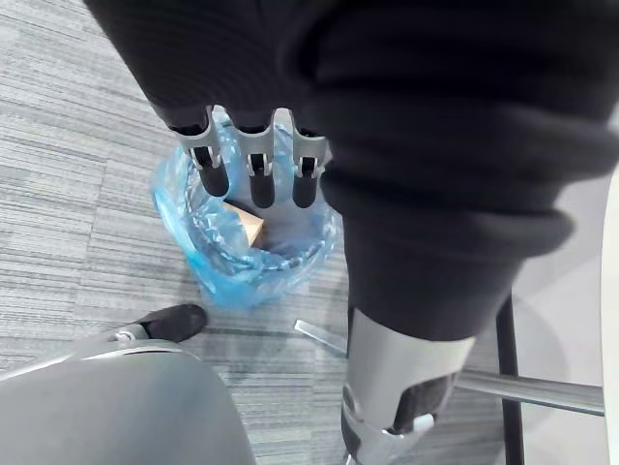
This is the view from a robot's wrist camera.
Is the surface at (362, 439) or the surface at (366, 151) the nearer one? The surface at (366, 151) is closer to the camera.
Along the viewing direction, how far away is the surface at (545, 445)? It's roughly 77 centimetres from the lens.
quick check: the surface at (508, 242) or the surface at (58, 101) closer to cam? The surface at (508, 242) is nearer.
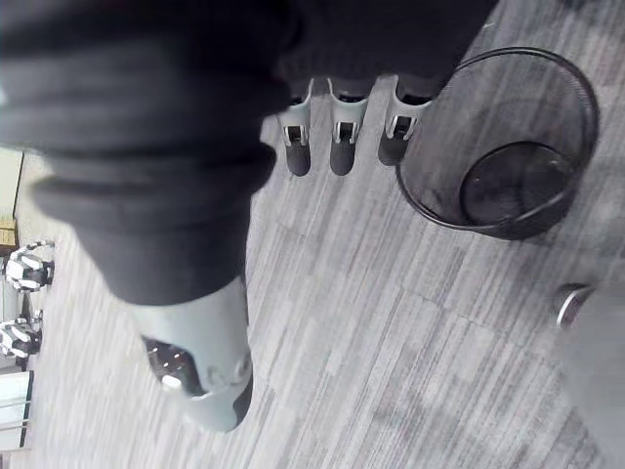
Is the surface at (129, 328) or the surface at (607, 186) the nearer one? The surface at (607, 186) is closer to the camera.
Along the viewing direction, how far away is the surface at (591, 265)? It's roughly 47 centimetres from the lens.
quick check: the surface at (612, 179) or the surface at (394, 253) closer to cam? The surface at (612, 179) is nearer.
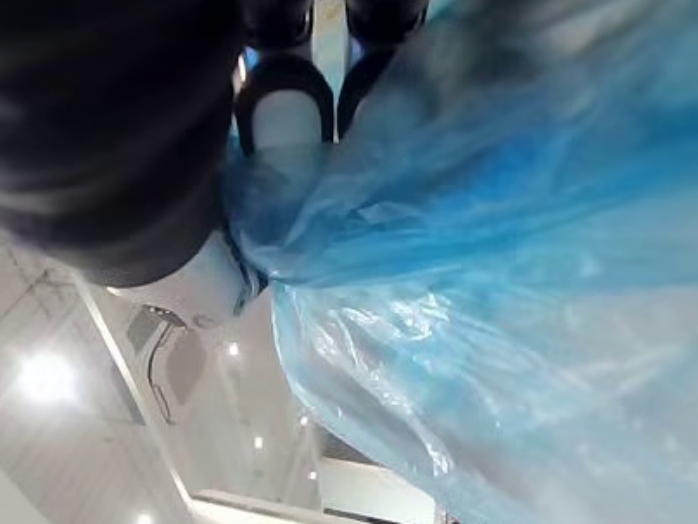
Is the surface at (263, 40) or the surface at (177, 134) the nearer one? The surface at (177, 134) is closer to the camera.
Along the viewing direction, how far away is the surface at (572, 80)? It's roughly 8 centimetres from the lens.
